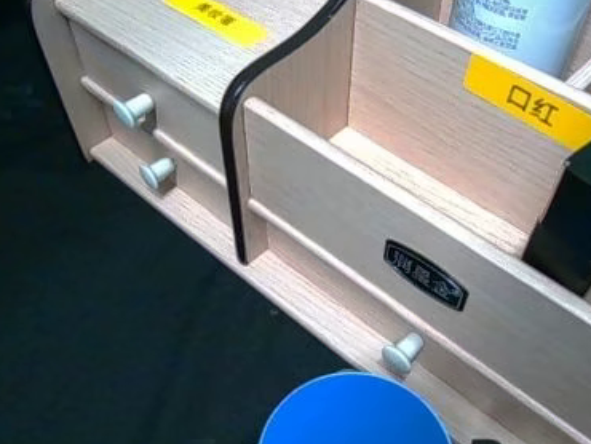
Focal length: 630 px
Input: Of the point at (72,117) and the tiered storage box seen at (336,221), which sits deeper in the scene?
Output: the point at (72,117)
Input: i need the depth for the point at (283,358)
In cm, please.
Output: approximately 25 centimeters
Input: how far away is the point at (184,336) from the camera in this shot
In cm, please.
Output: approximately 25 centimeters
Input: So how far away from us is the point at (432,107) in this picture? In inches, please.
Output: approximately 9 inches
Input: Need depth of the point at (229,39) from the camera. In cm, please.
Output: approximately 24 centimeters
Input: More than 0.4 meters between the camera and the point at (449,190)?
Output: no
